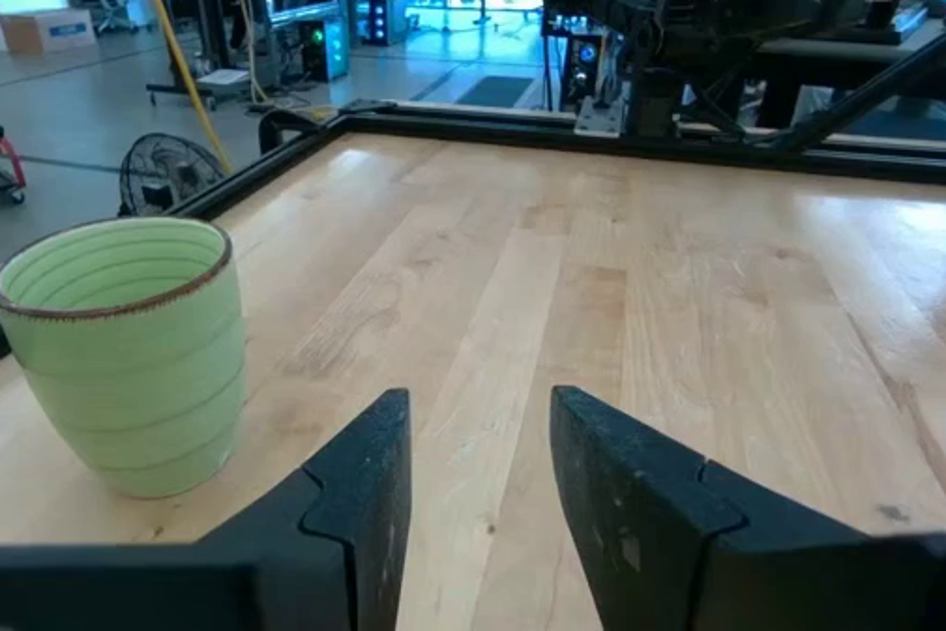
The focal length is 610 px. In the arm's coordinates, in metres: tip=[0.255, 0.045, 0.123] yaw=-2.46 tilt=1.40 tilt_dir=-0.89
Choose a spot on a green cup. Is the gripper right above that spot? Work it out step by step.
Green cup: at (122, 332)
Going straight down, the gripper lands: below the picture
Error right in the picture ≈ -0.113 m
Error up in the picture ≈ 0.089 m
Picture right, in the arm's axes = (cos(yaw), sin(yaw)) = (cos(-2.46), sin(-2.46)) = (-0.777, -0.630)
Picture up, in the arm's axes = (-sin(yaw), cos(yaw)) = (0.630, -0.777)
Move = error right · picture right + error up · picture up = -0.113 · (-0.777, -0.630) + 0.089 · (0.630, -0.777) = (0.144, 0.002) m
Goal = tip + move = (0.255, 0.045) + (0.144, 0.002) = (0.399, 0.047) m
Distance to move = √(0.144² + 0.002²) = 0.144 m
Lined up (within 0.02 m)? 0.144 ≥ 0.02, so no
